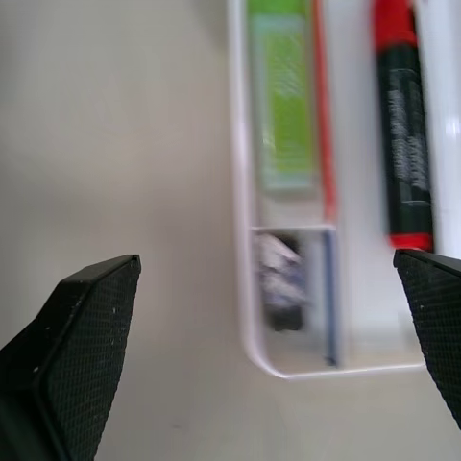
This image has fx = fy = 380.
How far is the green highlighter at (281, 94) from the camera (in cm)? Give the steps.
True size ≈ 2.3 cm
Endpoints: (254, 97), (309, 93)
Size in the image = sqrt((309 - 254)^2 + (97 - 93)^2) = 55 px
Depth = focal length * true size / size in the image = 380 * 2.3 / 55 = 15.9 cm
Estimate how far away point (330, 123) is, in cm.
16.7
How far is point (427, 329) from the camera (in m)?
0.09
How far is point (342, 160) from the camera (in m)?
0.17
